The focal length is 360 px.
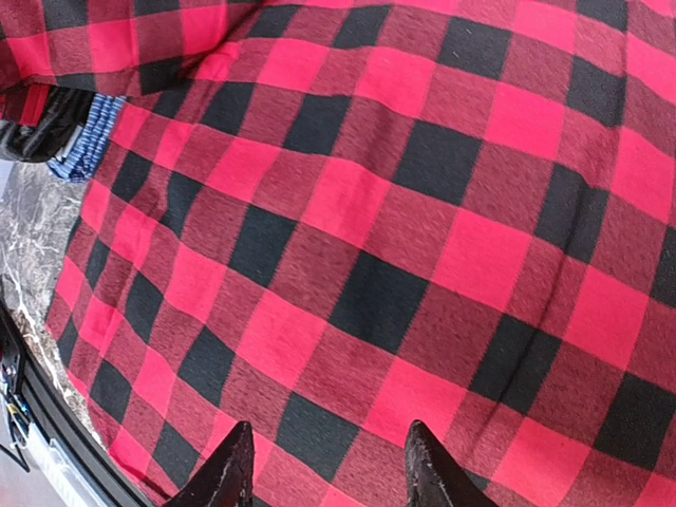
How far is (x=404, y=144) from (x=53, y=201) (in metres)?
0.379

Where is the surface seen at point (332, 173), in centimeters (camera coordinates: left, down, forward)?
(-0.2, -4.4, 19.6)

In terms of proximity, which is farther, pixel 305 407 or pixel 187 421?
pixel 187 421

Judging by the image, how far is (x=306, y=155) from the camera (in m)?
0.207

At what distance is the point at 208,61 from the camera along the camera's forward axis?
259 millimetres

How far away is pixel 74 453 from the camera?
25.7 centimetres

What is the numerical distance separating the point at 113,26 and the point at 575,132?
307 mm

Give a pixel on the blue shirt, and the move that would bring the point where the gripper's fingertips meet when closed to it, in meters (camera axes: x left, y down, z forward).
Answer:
(90, 143), offset (0.230, -0.159, 0.192)

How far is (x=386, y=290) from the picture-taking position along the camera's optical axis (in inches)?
7.05

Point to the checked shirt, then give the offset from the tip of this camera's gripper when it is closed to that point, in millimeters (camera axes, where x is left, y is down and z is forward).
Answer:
(401, 232), offset (-37, -63, 88)

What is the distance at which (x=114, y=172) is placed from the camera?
28.0 centimetres

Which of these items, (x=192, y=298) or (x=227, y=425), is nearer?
(x=227, y=425)

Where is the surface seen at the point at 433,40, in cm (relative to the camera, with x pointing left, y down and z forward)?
(-6.4, -13.1, 18.9)

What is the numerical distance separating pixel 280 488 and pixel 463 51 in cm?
27.8

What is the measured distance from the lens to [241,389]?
19.2cm

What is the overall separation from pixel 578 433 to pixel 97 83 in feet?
1.259

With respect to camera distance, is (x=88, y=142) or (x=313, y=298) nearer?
(x=313, y=298)

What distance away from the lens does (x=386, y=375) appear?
0.559ft

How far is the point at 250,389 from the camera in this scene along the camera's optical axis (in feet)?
0.620
